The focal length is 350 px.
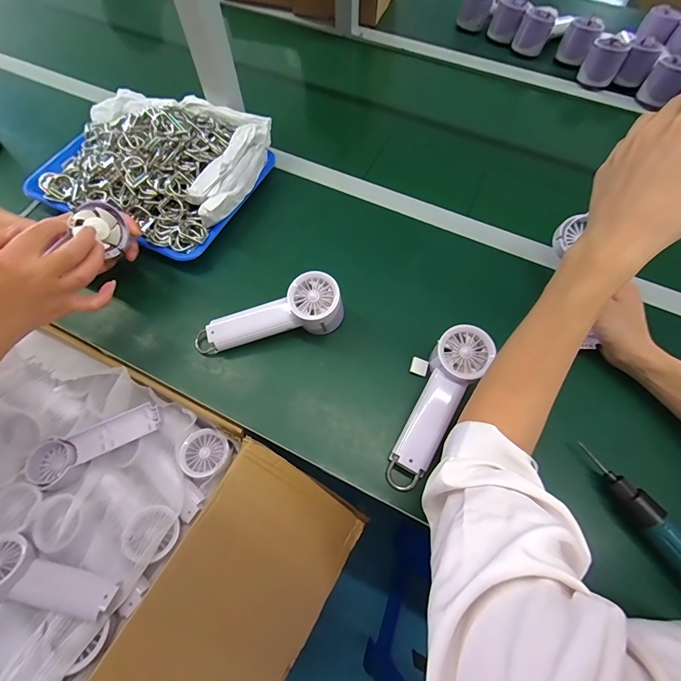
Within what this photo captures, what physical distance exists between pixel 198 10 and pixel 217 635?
755 mm

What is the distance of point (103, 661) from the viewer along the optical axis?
34.4cm

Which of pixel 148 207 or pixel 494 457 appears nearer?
pixel 494 457

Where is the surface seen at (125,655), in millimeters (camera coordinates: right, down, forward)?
(-213, 312, 352)

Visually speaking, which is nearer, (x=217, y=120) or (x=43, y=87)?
(x=217, y=120)

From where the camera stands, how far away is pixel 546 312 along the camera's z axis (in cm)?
28.4

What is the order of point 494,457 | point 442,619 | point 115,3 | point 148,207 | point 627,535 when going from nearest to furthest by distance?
point 442,619
point 494,457
point 627,535
point 148,207
point 115,3

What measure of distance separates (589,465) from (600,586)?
11.8 centimetres

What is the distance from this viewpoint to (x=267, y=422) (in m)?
0.42

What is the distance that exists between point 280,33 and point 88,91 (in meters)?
0.46

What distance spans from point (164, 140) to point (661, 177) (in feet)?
1.90

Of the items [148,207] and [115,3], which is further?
[115,3]

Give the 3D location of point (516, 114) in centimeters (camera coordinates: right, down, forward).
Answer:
(39.5, -50.6, 79.6)

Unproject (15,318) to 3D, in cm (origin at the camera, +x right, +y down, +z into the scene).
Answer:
(-33.7, -2.2, 36.8)

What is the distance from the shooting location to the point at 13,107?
2.279 ft

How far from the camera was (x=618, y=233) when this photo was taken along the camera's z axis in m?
0.25

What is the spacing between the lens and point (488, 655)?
14.7 centimetres

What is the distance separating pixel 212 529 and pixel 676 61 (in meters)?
1.11

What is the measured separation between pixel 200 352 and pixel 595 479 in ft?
1.61

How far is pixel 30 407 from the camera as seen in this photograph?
19.93 inches

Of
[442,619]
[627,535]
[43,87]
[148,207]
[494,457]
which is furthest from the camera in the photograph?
[43,87]

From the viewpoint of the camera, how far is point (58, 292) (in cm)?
37.0

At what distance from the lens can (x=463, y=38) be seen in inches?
31.03
